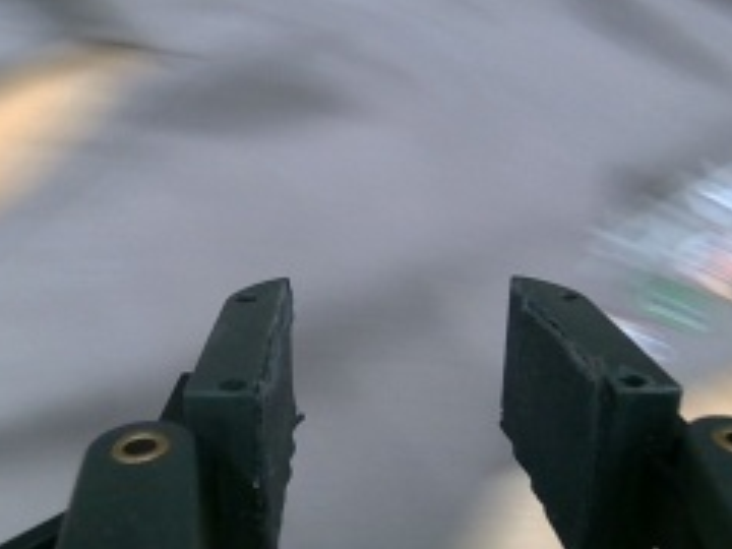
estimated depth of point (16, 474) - 15.9 centimeters.
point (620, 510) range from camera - 7.7 centimeters.
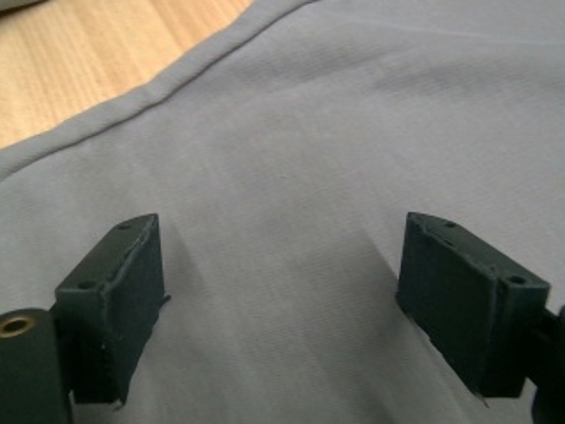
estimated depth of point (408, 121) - 14.4 centimeters.
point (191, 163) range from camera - 12.5 centimeters.
